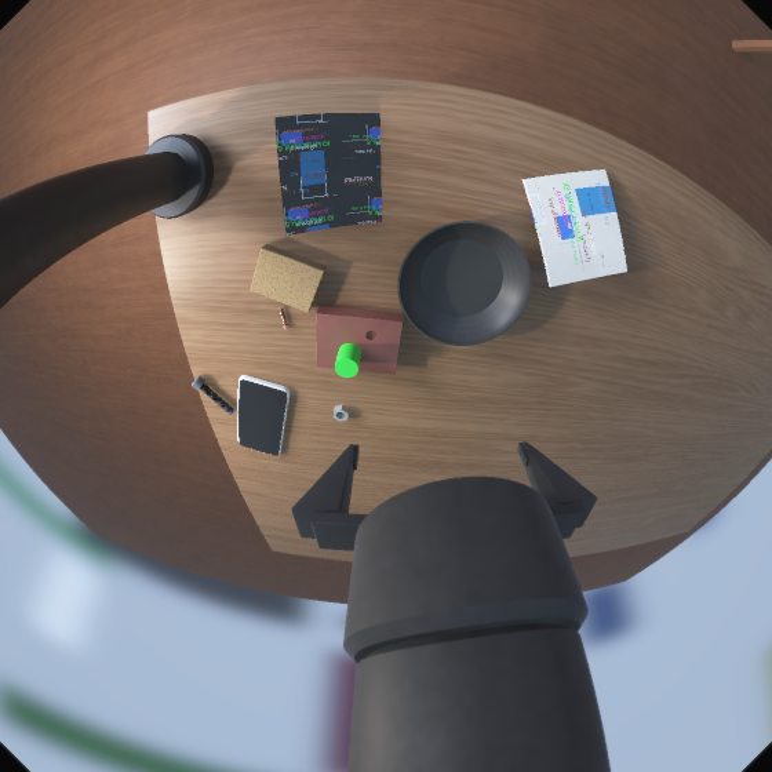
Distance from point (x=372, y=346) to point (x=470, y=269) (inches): 5.1
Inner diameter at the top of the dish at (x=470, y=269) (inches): 5.0
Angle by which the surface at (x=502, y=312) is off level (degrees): 45
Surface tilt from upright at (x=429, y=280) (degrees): 90
